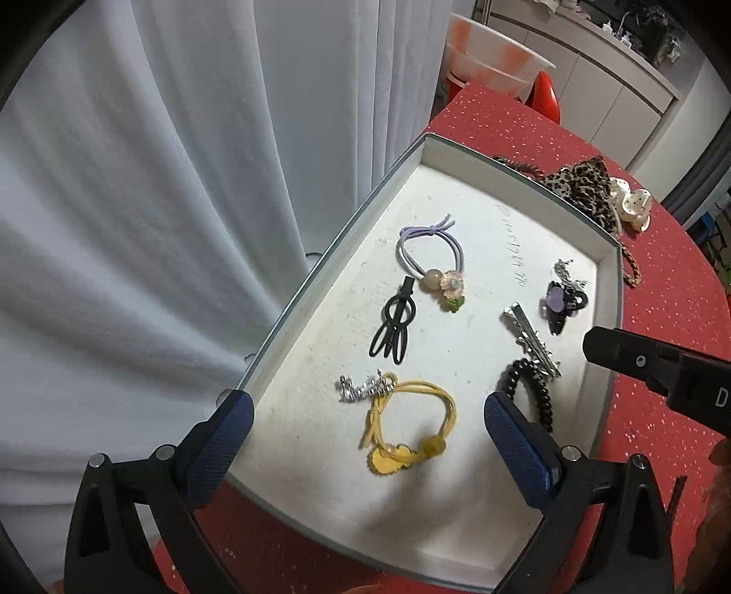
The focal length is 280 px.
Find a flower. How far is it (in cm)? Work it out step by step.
Pixel: (452, 281)
Endpoints: (452, 270), (452, 299)
Apparent size = 299 − 270 = 29 px
True size ≈ 1.9 cm
Depth = focal length × true size ÷ apparent size = 280 × 1.9 ÷ 29 = 18.3 cm
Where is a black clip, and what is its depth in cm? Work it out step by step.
Pixel: (394, 341)
Endpoints: (385, 356), (409, 276)
Apparent size = √((409 − 385)² + (356 − 276)²) = 84 px
True size ≈ 5.5 cm
Depth = focal length × true size ÷ apparent size = 280 × 5.5 ÷ 84 = 18.3 cm
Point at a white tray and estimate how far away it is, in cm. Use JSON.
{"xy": [450, 520], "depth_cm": 13.3}
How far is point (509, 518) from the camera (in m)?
0.132
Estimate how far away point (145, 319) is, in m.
0.266
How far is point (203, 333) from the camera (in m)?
0.456
